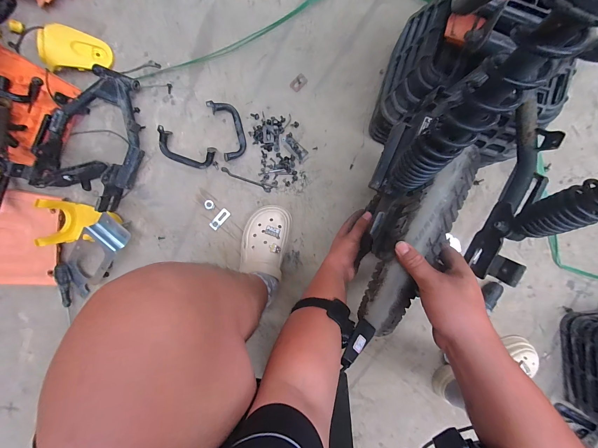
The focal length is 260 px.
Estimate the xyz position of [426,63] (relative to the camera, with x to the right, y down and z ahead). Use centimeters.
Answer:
(22.9, -28.8, 46.1)

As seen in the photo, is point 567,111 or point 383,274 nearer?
point 383,274

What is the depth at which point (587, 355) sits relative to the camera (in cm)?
63.8

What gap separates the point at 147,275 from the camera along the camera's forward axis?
0.22 metres

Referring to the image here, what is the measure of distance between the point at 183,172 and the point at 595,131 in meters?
1.08

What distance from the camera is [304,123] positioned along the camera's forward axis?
2.222ft

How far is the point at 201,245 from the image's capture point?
0.70 meters

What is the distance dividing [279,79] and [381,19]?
302 millimetres

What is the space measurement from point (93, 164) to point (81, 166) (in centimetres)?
2.8

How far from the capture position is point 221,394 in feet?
0.70

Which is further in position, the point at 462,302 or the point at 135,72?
the point at 135,72

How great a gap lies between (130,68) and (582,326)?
1342 mm

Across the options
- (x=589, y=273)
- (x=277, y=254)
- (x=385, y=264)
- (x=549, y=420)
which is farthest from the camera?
(x=589, y=273)

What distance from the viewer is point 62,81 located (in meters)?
0.67

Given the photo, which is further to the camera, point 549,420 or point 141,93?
point 141,93

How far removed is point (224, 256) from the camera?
696 millimetres

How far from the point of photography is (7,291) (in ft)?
2.40

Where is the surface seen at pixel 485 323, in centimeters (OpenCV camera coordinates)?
(19.9, 10.6, 27.4)

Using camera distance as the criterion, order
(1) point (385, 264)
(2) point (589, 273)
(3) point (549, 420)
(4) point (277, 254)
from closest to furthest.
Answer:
(3) point (549, 420), (1) point (385, 264), (4) point (277, 254), (2) point (589, 273)

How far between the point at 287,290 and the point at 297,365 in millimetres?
400

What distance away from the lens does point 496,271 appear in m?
0.40

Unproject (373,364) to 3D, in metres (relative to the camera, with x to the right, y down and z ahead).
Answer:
(0.206, 0.386, 0.708)

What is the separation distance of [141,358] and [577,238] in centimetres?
98.9
